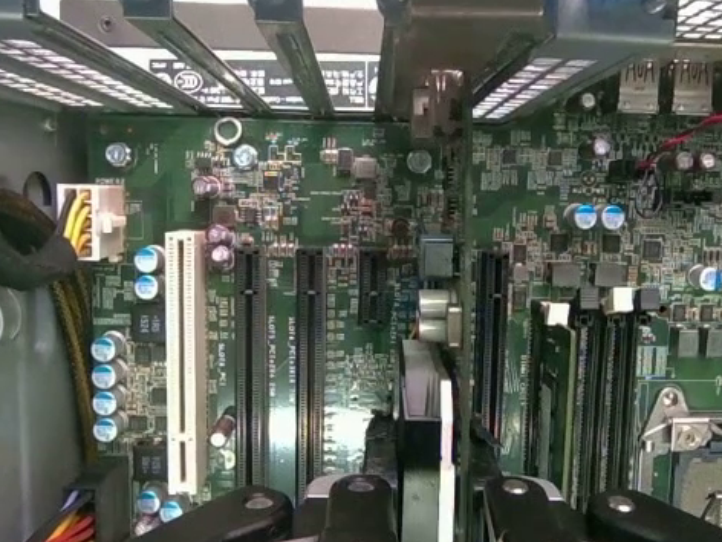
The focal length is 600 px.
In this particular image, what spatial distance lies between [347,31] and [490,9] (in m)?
0.110

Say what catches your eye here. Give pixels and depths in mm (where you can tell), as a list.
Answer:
- gpu (426, 406)
- motherboard (325, 184): 204 mm

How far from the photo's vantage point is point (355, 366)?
0.691 ft

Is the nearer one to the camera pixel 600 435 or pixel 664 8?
pixel 664 8

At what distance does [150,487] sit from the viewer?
21.2 cm

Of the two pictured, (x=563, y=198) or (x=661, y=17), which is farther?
(x=563, y=198)

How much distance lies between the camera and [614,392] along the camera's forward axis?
8.24 inches

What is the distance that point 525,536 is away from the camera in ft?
0.290

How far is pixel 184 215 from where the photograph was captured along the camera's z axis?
0.206 meters

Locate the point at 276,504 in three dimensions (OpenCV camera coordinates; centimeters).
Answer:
(-1.4, 3.8, 9.9)

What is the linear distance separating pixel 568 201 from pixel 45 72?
6.24 inches

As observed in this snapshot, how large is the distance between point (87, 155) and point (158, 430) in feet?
0.317

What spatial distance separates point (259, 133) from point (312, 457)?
0.369 feet

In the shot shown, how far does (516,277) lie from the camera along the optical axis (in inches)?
8.12

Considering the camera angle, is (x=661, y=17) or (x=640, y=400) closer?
(x=661, y=17)

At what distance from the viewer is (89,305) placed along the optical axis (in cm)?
20.8

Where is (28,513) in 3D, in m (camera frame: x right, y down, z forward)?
(-0.100, 0.073, 0.188)

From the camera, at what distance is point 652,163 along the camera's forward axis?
18.9 centimetres
